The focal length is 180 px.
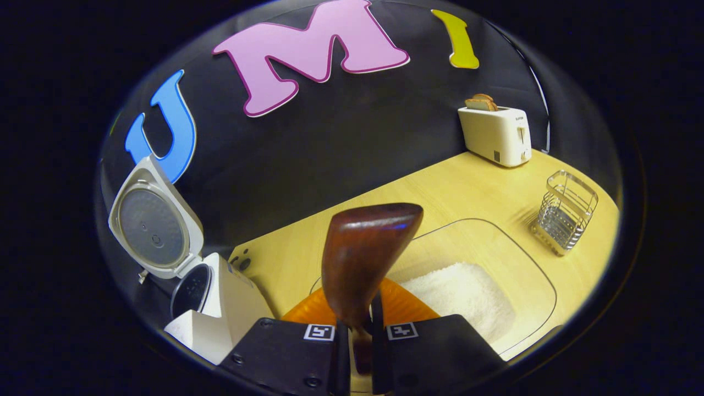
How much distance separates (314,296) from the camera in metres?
0.103

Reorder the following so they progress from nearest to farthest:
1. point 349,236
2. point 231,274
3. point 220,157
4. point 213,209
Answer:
point 349,236 → point 231,274 → point 220,157 → point 213,209

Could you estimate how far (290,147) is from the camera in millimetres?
347

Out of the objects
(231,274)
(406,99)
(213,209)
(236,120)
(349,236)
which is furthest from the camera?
(213,209)

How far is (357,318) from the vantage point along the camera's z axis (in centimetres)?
7.8

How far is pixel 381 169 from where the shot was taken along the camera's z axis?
45.8 centimetres

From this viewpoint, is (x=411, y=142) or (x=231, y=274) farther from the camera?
(x=411, y=142)

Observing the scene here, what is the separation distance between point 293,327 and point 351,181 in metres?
0.421

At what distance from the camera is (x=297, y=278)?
0.337 meters

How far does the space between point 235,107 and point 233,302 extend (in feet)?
1.232

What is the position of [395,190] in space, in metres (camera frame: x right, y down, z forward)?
(0.113, -0.040, 0.473)

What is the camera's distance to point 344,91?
0.288 m

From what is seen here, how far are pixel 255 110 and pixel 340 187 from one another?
0.991ft

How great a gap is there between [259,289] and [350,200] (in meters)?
0.370

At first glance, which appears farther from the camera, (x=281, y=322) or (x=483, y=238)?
(x=483, y=238)

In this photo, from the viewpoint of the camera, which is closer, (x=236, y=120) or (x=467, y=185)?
(x=236, y=120)

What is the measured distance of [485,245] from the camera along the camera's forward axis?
227 mm

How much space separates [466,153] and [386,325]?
1.966ft

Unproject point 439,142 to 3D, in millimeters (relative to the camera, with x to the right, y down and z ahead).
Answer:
(246, -199, 442)

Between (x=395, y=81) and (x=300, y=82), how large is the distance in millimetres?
201

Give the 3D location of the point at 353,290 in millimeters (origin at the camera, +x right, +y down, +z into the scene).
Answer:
(0, 43, 68)

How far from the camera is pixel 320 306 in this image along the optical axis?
93 millimetres

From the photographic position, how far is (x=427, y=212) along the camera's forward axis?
1.176ft
